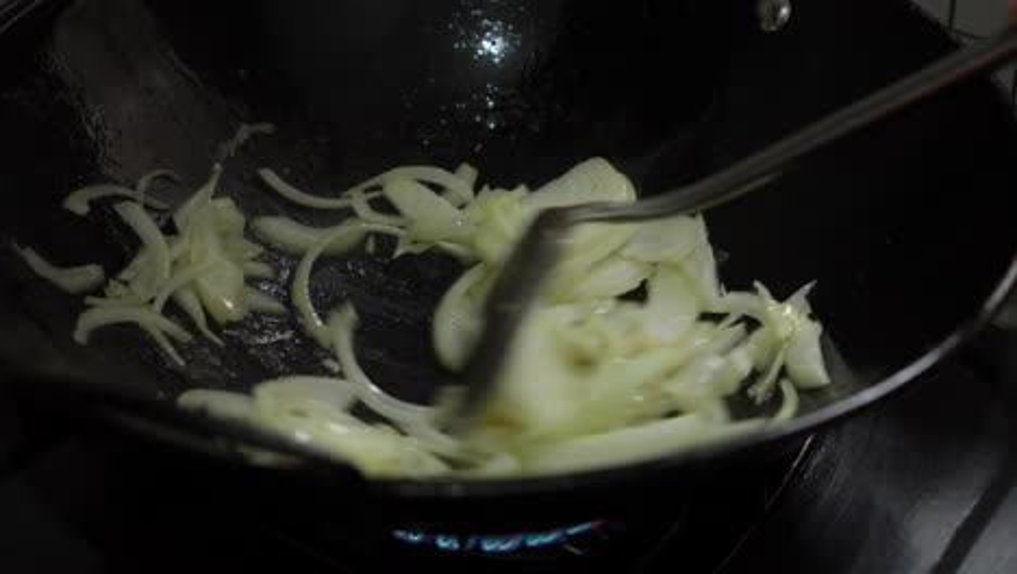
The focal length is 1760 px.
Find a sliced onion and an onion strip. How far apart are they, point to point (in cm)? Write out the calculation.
Sliced onion: pixel (366, 383), depth ≈ 70.5 cm
Onion strip: pixel (103, 192), depth ≈ 74.5 cm
Offset in the image plane ≈ 13.9 cm
Depth offset = 74.5 - 70.5 = 4.0 cm
Straight-line distance = √(offset in the image plane² + depth offset²) = √(13.9² + 4.0²) = 14.5 cm
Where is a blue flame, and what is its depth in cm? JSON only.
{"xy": [496, 540], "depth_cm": 62.5}
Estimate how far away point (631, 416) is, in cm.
67.8
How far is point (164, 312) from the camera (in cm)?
73.8
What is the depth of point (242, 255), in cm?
76.7
